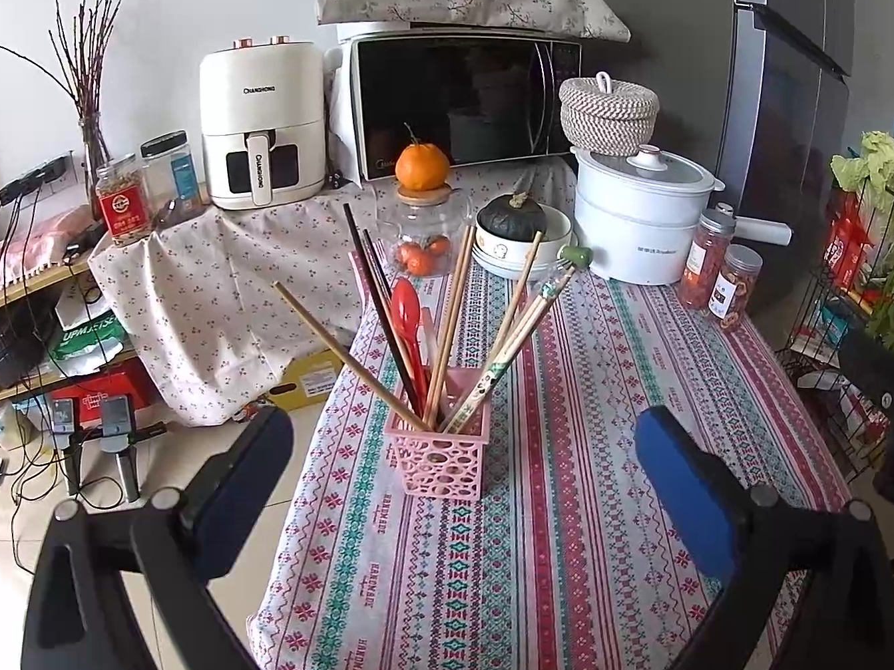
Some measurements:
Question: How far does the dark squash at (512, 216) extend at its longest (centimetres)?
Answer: 10.5 cm

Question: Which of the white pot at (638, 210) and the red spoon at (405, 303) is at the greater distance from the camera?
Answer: the white pot

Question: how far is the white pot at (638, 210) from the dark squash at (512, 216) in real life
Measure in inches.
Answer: 7.3 in

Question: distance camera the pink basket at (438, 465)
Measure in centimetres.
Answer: 30.7 cm

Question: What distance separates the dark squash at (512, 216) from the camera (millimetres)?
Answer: 594 mm

